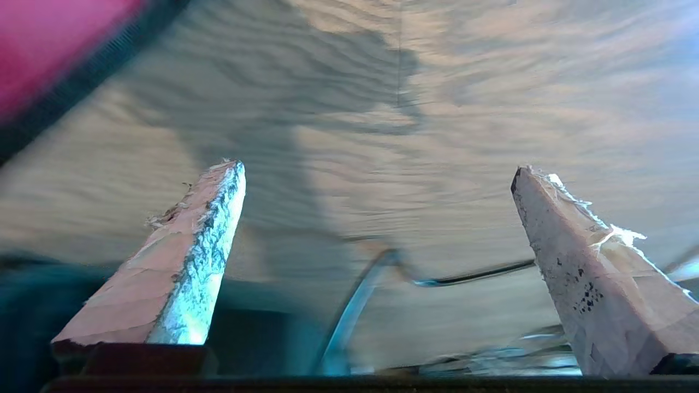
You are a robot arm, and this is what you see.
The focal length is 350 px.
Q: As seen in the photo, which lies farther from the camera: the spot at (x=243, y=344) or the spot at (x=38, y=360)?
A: the spot at (x=243, y=344)
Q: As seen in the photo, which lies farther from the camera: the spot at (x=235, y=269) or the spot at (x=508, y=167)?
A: the spot at (x=235, y=269)
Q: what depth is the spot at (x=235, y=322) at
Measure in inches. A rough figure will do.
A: 15 inches
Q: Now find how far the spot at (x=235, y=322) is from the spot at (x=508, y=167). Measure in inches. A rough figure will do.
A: 12 inches
